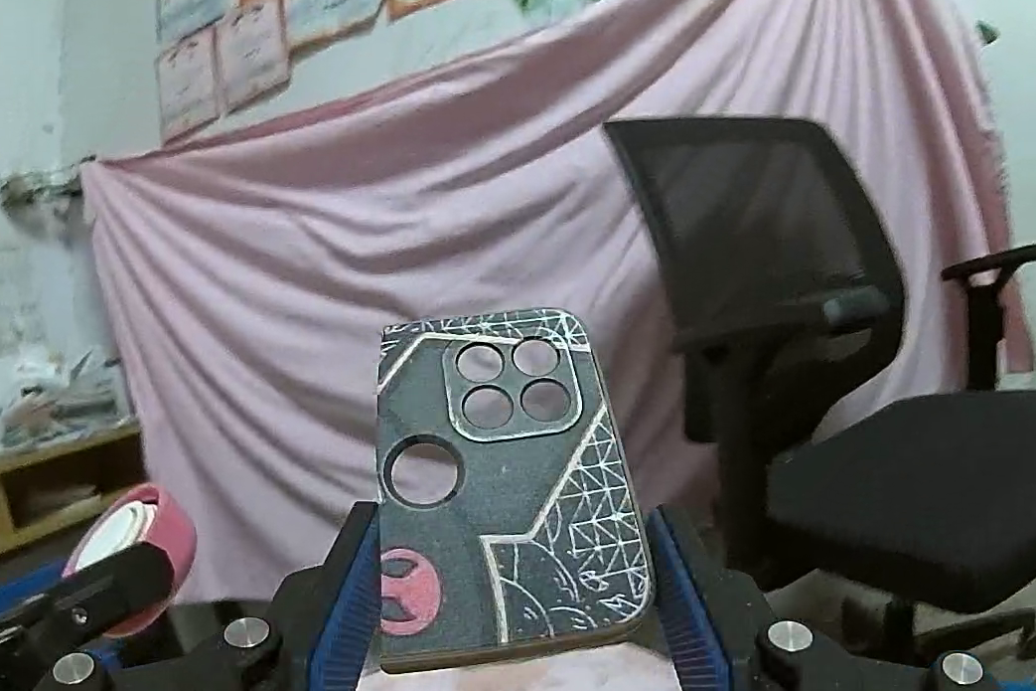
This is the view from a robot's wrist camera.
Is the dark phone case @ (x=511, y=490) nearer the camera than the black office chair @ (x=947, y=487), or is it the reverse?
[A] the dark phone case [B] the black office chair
[A]
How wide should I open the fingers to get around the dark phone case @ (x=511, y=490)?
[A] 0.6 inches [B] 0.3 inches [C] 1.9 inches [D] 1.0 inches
[C]
